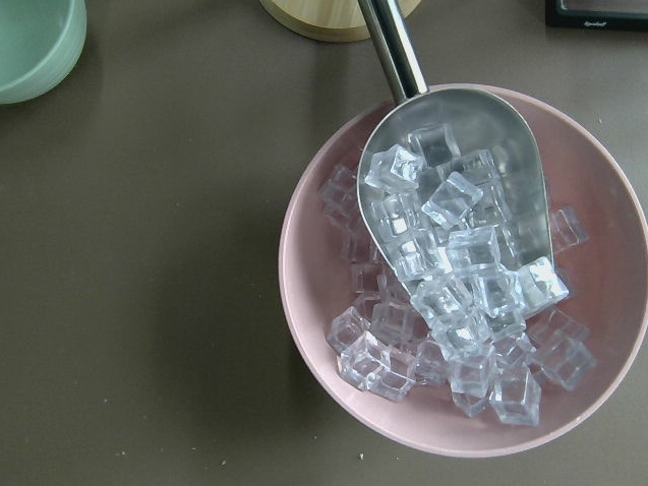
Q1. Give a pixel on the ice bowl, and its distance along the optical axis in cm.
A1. (x=305, y=303), 28.1 centimeters

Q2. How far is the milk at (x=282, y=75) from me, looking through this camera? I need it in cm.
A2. not in frame

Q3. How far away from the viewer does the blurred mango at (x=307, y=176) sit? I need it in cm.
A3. no blurred mango visible

